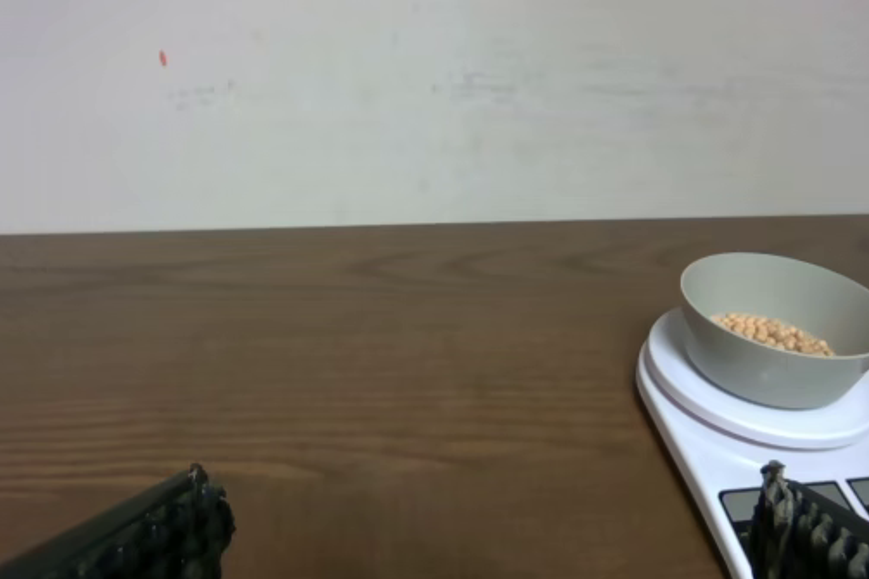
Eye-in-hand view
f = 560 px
Query: Do we move right or left to line up with the scale at (854, 448)?
Result: right
Query: Checking alignment with the bowl at (769, 286): does the arm go left or right?
Result: right
Query: Suppose you drive the end effector forward by 10 in. Would you still come up short of the scale at (854, 448)? Reply YES or NO.
Result: NO
Query: Ignoring left-right and up-down, how far ahead of the fingers along the gripper's pointing direction is the bowl at (769, 286)? Measure in inches.
Result: around 10.8 in
